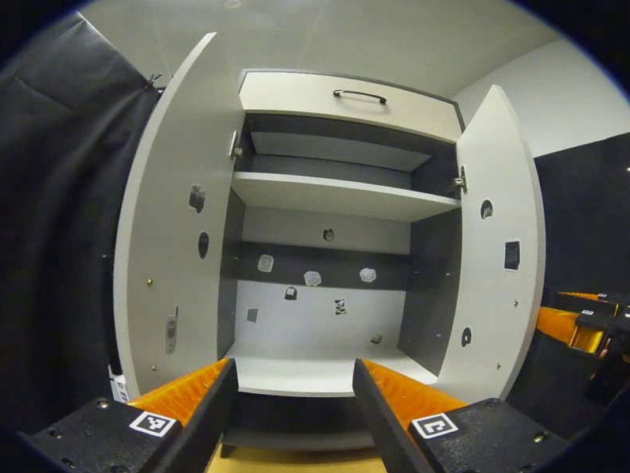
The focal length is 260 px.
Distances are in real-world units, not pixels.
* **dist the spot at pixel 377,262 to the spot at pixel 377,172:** 29.3 cm
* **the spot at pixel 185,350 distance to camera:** 24.6 cm
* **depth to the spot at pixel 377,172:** 69.1 cm
